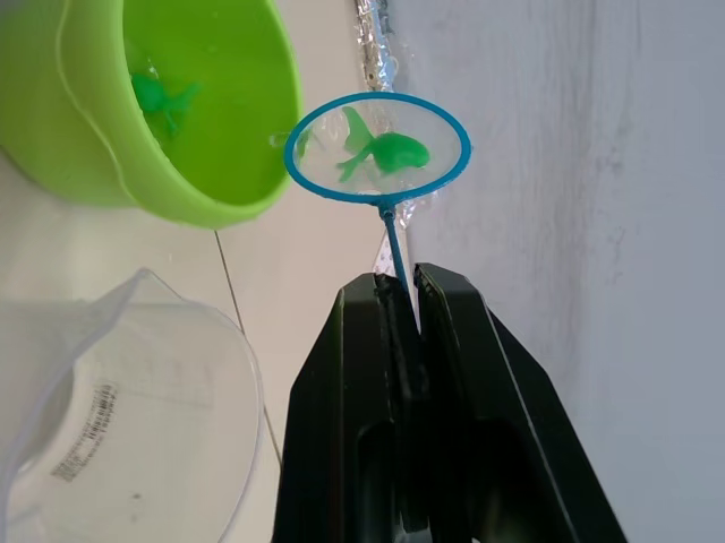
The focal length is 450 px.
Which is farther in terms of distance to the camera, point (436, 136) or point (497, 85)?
point (497, 85)

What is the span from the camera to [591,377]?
2.453 feet

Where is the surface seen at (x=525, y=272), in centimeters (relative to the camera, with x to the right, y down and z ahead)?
(26.3, 0.8, 71.6)

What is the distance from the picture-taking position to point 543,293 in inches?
28.40

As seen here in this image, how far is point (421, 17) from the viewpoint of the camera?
0.60 metres

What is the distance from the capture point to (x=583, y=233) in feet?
2.16

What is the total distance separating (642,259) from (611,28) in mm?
316

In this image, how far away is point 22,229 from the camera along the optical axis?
0.20 meters

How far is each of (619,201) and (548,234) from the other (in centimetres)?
10.4

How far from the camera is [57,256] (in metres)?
0.22

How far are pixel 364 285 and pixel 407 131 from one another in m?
0.13

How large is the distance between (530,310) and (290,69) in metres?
0.63

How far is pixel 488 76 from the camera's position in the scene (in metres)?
0.60

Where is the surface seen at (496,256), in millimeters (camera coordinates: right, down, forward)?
(219, -17, 721)

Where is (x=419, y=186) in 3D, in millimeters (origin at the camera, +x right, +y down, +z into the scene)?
(23, -32, 179)

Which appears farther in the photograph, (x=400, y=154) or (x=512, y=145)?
(x=512, y=145)

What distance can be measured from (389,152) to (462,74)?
1.626 feet

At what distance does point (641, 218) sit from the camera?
61.7 cm

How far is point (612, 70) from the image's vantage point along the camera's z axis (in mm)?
551

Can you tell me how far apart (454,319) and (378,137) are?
0.460ft
